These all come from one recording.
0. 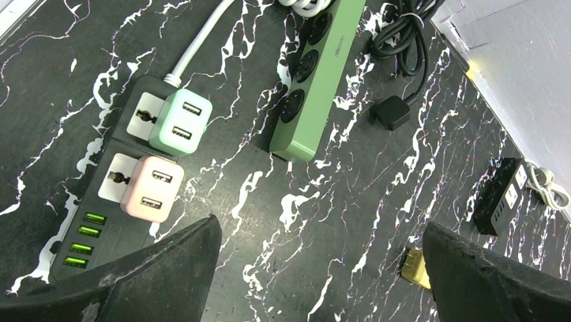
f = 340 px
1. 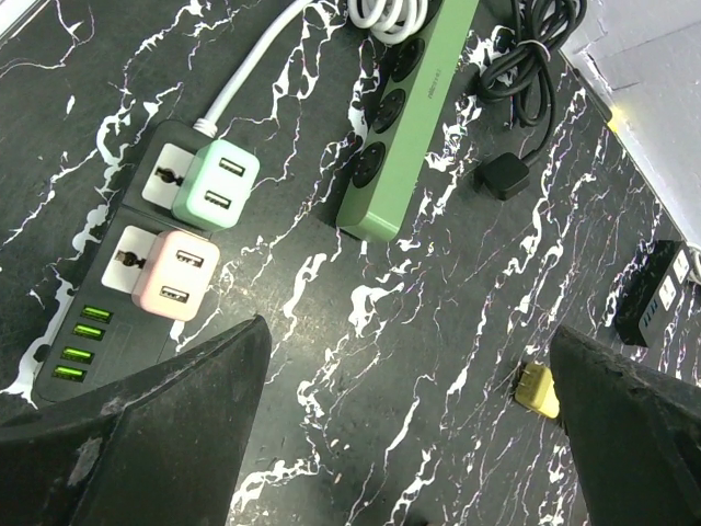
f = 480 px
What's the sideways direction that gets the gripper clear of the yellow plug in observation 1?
left
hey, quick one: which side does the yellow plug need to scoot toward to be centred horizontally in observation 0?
left
